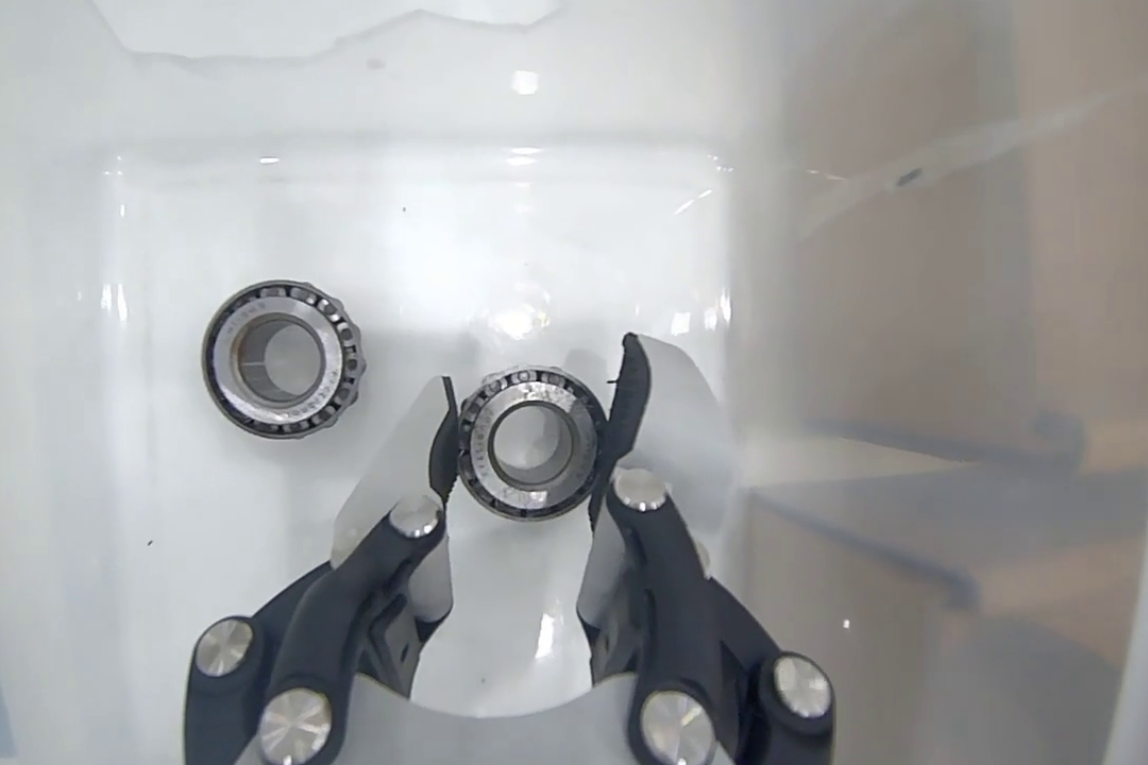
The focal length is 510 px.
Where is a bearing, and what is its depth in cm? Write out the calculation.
Position in the image: (480, 449)
Edge pixels: (530, 521), (534, 367)
Size in the image = sqrt((534 - 530)**2 + (521 - 367)**2) = 154 px
Real size ~ 3.5 cm
Depth = focal length * real size / size in the image = 510 * 3.5 / 154 = 11.6 cm
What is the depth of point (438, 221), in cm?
13.5
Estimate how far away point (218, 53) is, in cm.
12.9
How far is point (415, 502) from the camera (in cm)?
8.7
